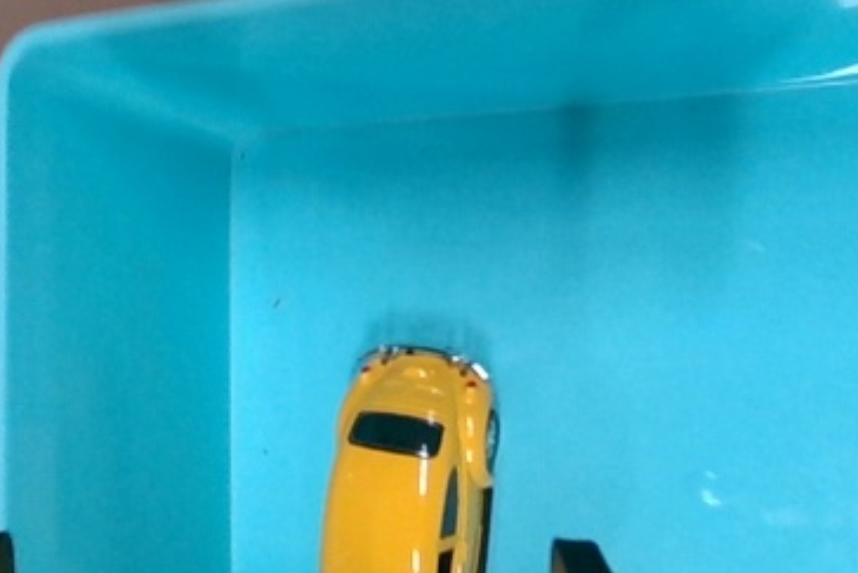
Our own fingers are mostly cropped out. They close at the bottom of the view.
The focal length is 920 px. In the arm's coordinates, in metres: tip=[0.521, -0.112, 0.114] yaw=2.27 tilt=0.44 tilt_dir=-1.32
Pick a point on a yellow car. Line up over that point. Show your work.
Yellow car: pixel (408, 489)
Going straight down, the gripper lands at: (437, 469)
Offset right in the image ≈ -0.007 m
Offset up in the image ≈ -0.006 m
Image right, in the arm's axes = (cos(yaw), sin(yaw)) = (cos(2.27), sin(2.27)) = (-0.644, 0.765)
Image up, in the arm's axes = (-sin(yaw), cos(yaw)) = (-0.765, -0.644)
Move = offset right * image right + offset up * image up = -0.007 * (-0.644, 0.765) + (-0.006) * (-0.765, -0.644) = (0.009, -0.001) m
Goal = tip + move = (0.521, -0.112) + (0.009, -0.001) = (0.530, -0.113) m
Length of the move = sqrt(0.009^2 + (-0.001)^2) = 0.009 m
Lined up before moving (within 0.02 m)? 0.009 < 0.02, so yes
